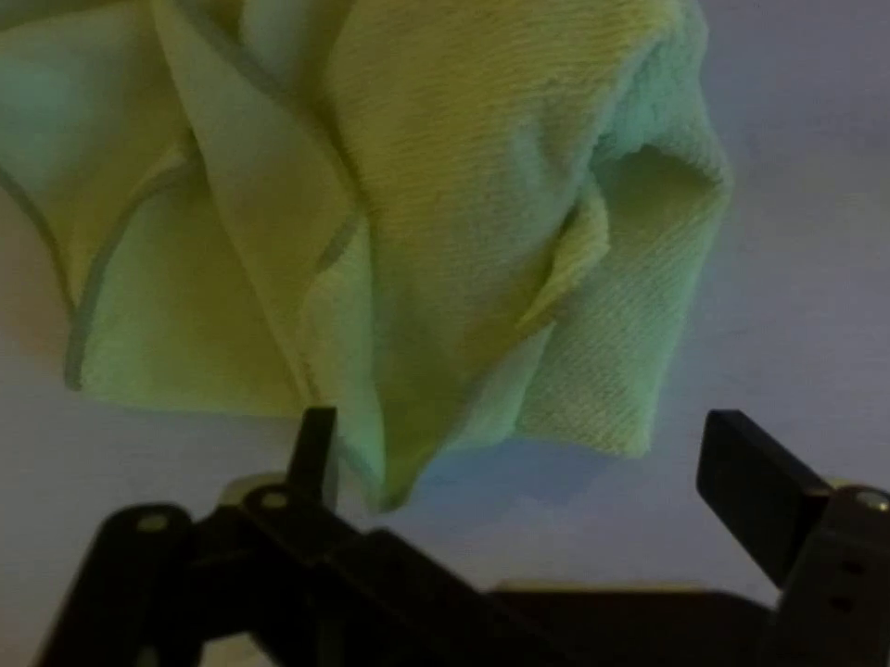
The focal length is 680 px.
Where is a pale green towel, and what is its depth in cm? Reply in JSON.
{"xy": [372, 197], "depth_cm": 19.5}
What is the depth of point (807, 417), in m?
0.197
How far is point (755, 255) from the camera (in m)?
0.196
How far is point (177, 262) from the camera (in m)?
0.240
